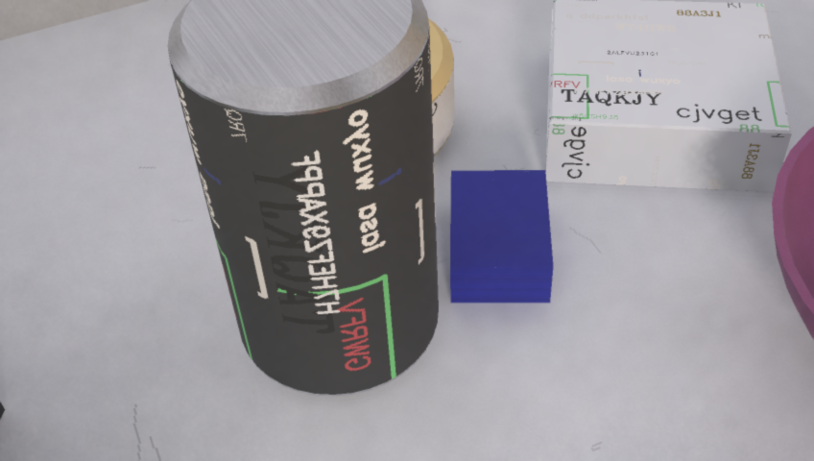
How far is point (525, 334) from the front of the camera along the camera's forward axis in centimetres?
34.0

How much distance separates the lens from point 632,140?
0.369 m

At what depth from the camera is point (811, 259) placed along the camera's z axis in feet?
1.079

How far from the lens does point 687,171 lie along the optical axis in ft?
1.237

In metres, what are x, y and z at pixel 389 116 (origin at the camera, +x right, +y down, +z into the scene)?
(-0.004, -0.028, 0.252)

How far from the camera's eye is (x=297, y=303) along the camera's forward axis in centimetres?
29.0

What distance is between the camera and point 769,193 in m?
0.380

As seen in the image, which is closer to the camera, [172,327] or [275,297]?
[275,297]

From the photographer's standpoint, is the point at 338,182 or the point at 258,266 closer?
the point at 338,182

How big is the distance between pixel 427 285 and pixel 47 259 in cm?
14.8

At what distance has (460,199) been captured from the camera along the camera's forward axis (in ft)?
1.176

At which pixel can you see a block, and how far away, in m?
(500,236), 0.345 m

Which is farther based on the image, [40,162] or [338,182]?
[40,162]

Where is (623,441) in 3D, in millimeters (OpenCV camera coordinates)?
(65, 63, 311)

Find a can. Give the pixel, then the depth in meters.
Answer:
(317, 180), 0.255 meters

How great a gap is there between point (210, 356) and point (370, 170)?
4.43 inches

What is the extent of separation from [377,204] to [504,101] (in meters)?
0.168

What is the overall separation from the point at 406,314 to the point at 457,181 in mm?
72

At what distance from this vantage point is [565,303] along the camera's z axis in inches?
13.71
